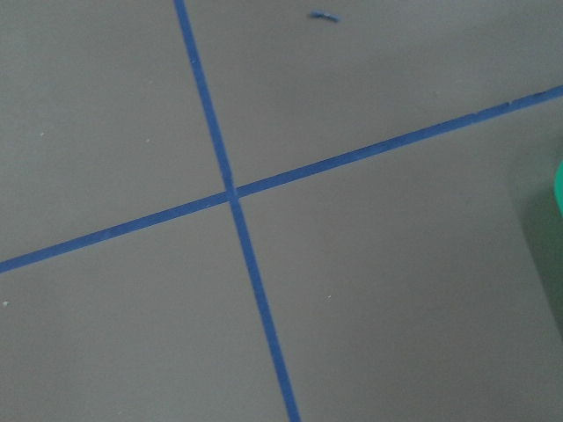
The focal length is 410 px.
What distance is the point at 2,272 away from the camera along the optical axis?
0.391 metres

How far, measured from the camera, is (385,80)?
15.22 inches

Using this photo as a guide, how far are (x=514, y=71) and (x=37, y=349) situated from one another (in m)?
0.521

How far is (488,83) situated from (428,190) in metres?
0.116

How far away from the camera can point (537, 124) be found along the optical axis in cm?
37.9

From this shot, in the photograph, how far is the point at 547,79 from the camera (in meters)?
0.380

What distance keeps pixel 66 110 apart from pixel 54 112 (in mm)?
12

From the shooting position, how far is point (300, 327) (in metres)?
0.377

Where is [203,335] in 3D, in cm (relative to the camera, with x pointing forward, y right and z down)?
(38.1, -7.3, 11.4)

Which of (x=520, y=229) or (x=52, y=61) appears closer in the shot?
(x=520, y=229)

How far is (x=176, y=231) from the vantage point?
38.7cm

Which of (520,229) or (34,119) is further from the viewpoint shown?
(34,119)

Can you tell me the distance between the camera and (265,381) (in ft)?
1.233

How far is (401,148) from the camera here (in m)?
0.382

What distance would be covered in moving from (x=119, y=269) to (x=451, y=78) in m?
0.362

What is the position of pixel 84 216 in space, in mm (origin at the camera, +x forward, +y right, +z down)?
(391, -189, 4)

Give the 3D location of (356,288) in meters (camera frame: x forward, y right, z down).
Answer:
(0.377, 0.069, 0.070)

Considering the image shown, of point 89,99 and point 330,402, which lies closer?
point 330,402

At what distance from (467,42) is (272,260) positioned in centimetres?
27.6

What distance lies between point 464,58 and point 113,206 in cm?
36.1

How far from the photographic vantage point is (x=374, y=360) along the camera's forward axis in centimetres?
37.3
